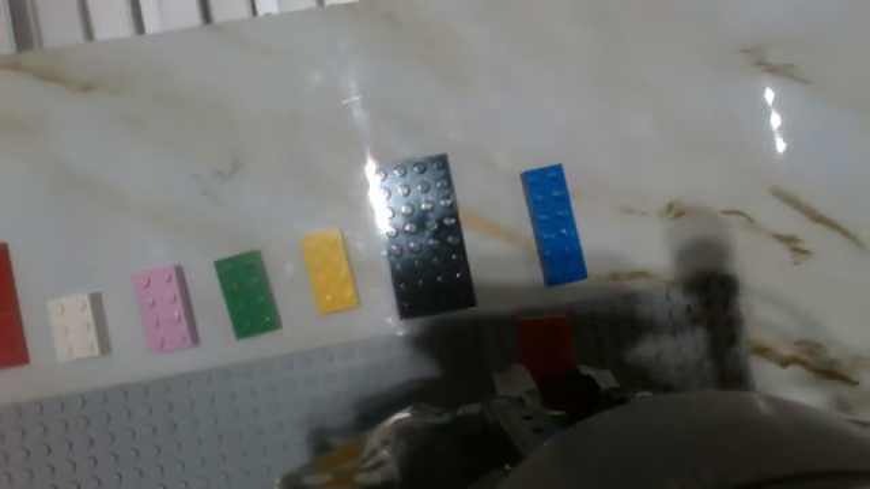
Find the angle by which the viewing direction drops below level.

approx. 86°

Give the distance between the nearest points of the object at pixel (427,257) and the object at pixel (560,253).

approx. 0.03 m

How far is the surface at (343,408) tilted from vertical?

approx. 90°

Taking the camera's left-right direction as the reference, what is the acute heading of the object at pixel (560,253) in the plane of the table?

approx. 76°

